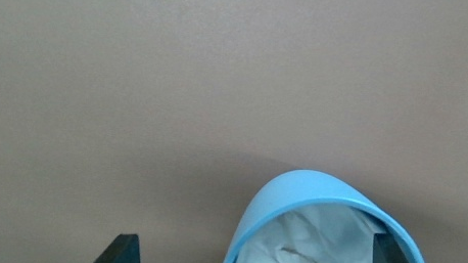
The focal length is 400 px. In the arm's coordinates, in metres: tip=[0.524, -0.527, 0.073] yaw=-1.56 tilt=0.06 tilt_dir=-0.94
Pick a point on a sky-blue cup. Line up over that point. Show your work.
Sky-blue cup: at (305, 201)
Where the gripper would land: (258, 214)
Error right in the image ≈ 0.020 m
Error up in the image ≈ 0.015 m
Image right, in the arm's axes = (cos(yaw), sin(yaw)) = (cos(-1.56), sin(-1.56)) = (0.011, -1.000)
Image up, in the arm's axes = (-sin(yaw), cos(yaw)) = (1.000, 0.011)
Move = error right * image right + error up * image up = 0.020 * (0.011, -1.000) + 0.015 * (1.000, 0.011) = (0.015, -0.020) m
Target = tip + move = (0.524, -0.527) + (0.015, -0.020) = (0.539, -0.547) m
Length of the move = sqrt(0.015^2 + (-0.020)^2) = 0.025 m
Already lined up (within 0.02 m)? 0.025 >= 0.02, so no
